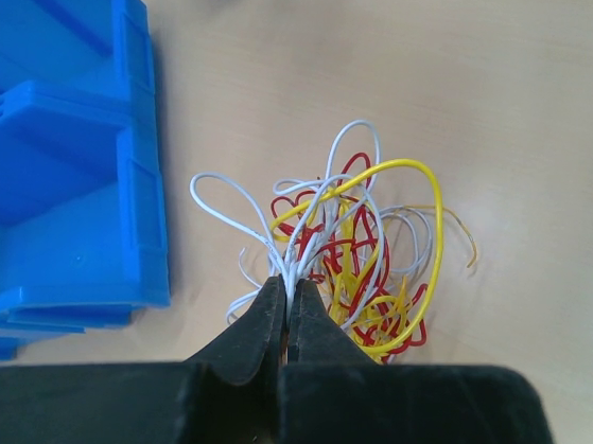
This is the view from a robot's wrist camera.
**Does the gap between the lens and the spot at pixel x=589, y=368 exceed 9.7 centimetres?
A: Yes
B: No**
A: Yes

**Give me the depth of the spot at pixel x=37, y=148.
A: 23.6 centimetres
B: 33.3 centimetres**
B: 33.3 centimetres

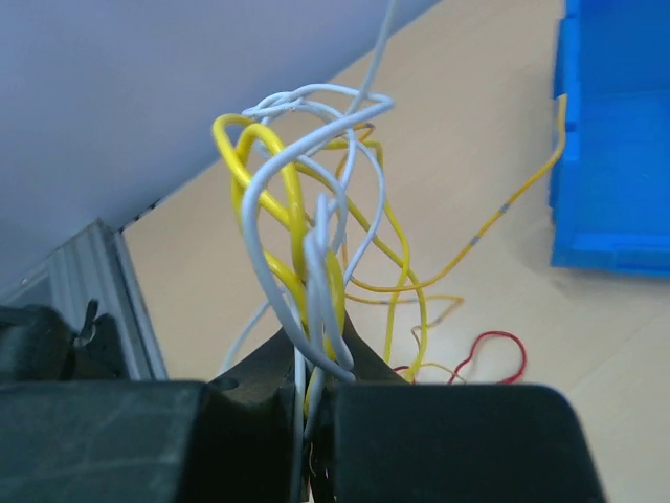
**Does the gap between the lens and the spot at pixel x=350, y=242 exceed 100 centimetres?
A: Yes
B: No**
B: No

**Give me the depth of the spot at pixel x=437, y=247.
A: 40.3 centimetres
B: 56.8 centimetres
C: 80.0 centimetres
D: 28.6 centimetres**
A: 40.3 centimetres

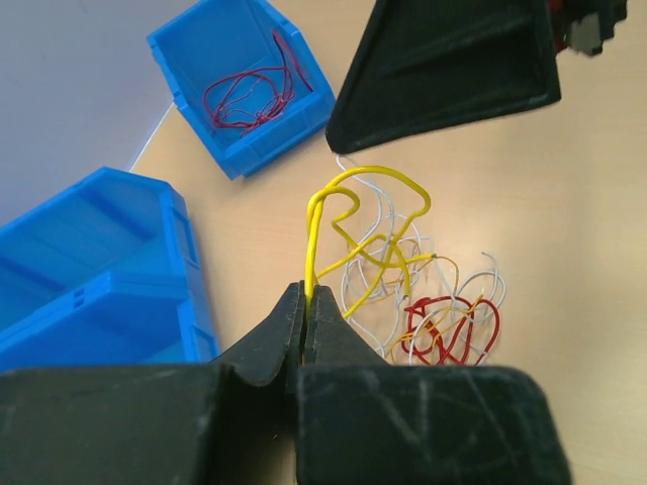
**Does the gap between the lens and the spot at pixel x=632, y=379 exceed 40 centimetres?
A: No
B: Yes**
A: No

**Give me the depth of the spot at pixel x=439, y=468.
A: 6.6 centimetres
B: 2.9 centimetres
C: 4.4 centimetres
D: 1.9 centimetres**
B: 2.9 centimetres

